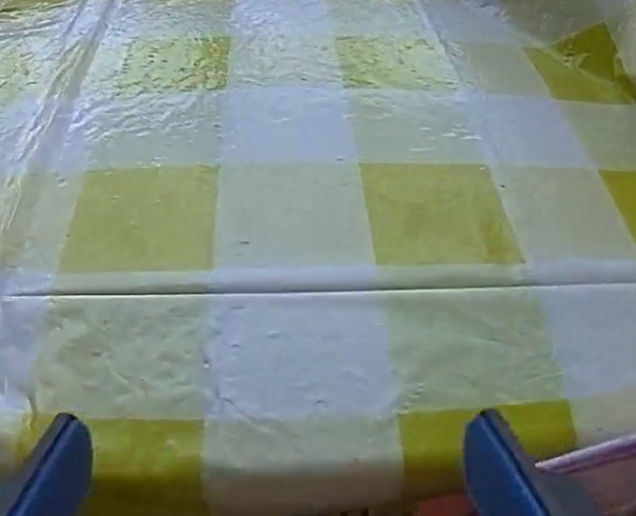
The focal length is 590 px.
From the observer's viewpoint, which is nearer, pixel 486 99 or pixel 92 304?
pixel 92 304

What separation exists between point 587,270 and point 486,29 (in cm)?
19.0

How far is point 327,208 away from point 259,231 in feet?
0.092

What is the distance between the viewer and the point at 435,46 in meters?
0.314

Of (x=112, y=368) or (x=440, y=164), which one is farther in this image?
(x=440, y=164)

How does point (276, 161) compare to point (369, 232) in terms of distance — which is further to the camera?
point (276, 161)

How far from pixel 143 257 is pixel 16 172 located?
8.3 cm

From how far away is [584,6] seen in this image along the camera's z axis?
1.008 feet

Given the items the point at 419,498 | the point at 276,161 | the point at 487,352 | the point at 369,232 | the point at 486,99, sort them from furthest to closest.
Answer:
the point at 486,99
the point at 276,161
the point at 369,232
the point at 487,352
the point at 419,498

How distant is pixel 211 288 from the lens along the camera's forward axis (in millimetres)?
196

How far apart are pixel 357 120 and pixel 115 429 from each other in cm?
17.0

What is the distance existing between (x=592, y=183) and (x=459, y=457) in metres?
0.148

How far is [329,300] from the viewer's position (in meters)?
0.196

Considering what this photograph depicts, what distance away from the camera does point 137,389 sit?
170mm

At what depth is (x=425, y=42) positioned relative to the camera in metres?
0.315

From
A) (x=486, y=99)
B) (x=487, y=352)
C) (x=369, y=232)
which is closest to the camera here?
(x=487, y=352)

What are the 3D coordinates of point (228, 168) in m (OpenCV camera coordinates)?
(-0.037, -0.037, 0.237)

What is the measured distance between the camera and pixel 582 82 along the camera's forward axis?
30.1 cm

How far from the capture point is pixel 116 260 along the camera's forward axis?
0.665ft

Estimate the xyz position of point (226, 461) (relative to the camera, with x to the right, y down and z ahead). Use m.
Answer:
(-0.025, 0.057, 0.157)

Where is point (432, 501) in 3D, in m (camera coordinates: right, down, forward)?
(0.036, 0.074, 0.166)

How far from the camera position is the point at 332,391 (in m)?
0.174

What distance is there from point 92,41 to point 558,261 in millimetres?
272
